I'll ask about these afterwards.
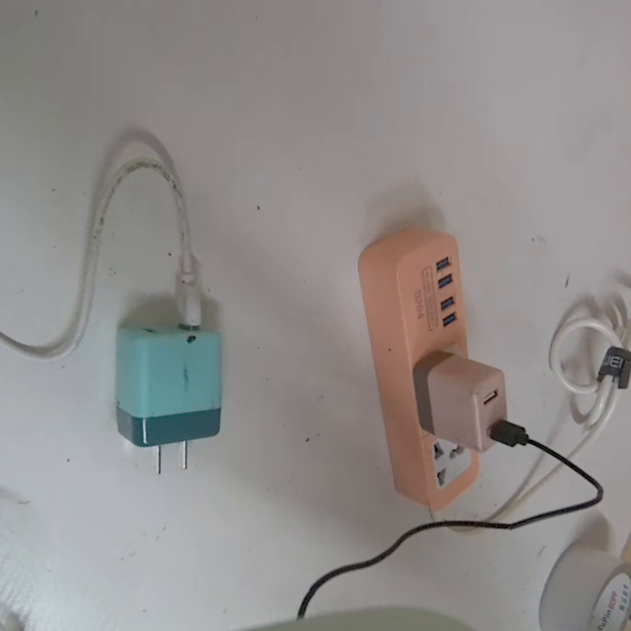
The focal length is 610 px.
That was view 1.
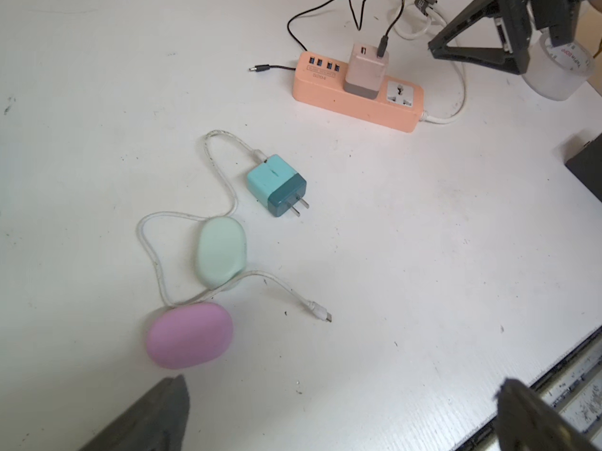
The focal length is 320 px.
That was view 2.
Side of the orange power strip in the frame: right.
